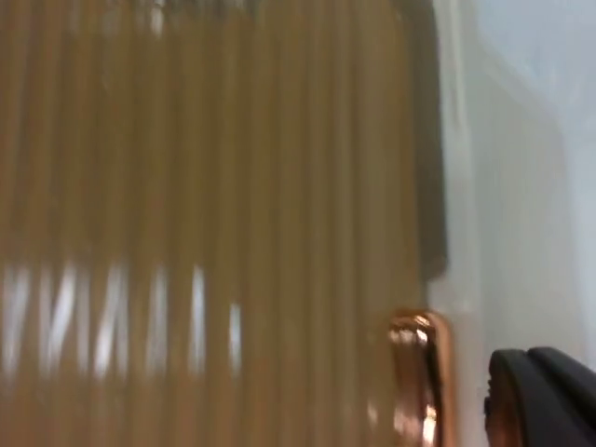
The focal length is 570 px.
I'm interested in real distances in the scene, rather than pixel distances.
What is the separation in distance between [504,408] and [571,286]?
6.77 inches

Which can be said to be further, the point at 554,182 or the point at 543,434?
the point at 554,182

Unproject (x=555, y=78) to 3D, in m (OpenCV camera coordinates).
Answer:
(0.120, -0.073, 0.272)

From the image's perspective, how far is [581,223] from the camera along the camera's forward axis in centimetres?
25.3

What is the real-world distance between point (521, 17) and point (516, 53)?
1.9 cm

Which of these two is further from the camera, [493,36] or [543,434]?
[493,36]

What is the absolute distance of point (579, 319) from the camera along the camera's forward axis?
246 mm

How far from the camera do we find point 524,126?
0.913 ft

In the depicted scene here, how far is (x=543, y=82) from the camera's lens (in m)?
0.28

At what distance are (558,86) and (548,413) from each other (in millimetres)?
217

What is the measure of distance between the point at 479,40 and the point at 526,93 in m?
0.04

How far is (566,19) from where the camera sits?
0.27 m

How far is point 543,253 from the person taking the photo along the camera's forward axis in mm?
260

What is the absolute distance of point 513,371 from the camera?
108mm

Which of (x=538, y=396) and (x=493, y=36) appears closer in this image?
(x=538, y=396)

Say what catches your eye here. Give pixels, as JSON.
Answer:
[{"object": "shiny copper-coloured fitting", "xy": [421, 382]}]

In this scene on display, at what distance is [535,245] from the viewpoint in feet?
0.86

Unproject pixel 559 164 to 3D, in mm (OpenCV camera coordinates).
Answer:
(118, -32, 265)
